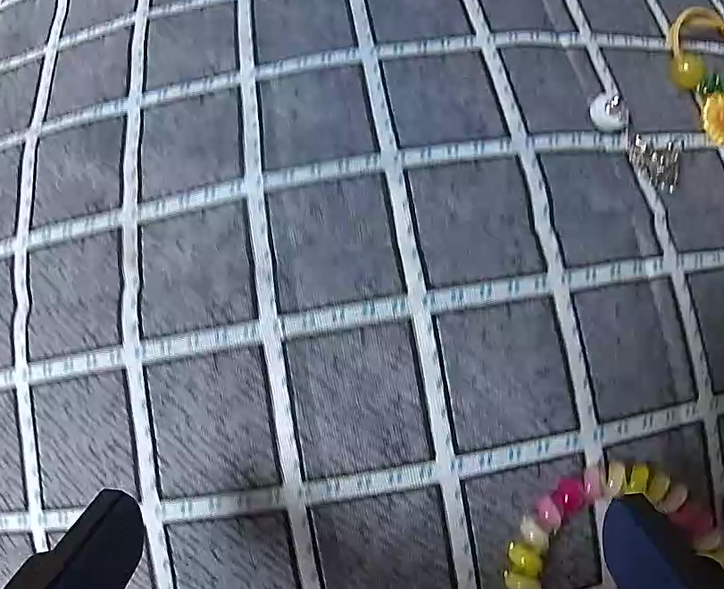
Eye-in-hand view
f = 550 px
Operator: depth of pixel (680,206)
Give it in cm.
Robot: 14.9 cm
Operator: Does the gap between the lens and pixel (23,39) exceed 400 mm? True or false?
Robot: False
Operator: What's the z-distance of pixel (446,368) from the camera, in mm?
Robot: 137 mm
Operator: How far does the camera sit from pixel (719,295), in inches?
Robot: 5.6 in
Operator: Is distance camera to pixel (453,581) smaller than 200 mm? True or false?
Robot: True
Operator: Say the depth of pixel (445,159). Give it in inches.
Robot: 6.0 in
